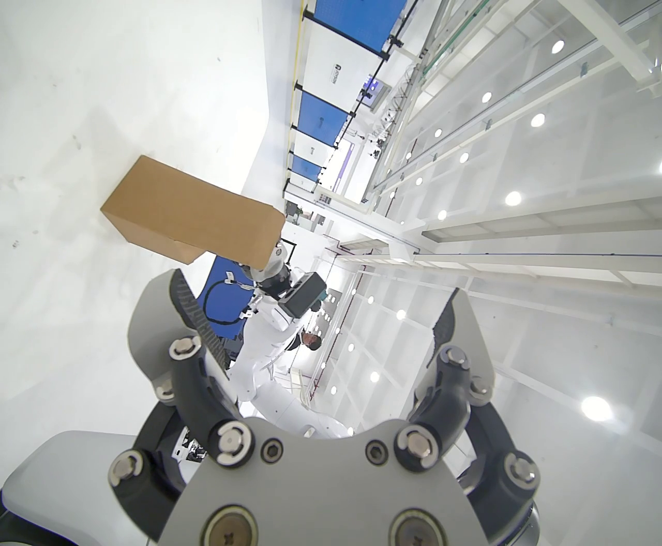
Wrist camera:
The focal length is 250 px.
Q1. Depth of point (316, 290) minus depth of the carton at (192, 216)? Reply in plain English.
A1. Compared with the carton at (192, 216), point (316, 290) is farther from the lens by 74 millimetres.

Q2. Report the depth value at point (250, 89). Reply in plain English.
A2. In camera coordinates, point (250, 89) has a depth of 502 millimetres.

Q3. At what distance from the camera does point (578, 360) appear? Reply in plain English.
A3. From the lens, point (578, 360) is about 5365 millimetres away.

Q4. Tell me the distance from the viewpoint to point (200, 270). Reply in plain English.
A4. The z-distance from the camera to point (200, 270) is 664 millimetres.

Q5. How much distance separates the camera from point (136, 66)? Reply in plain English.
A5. Judging by eye, point (136, 66) is 210 millimetres from the camera.

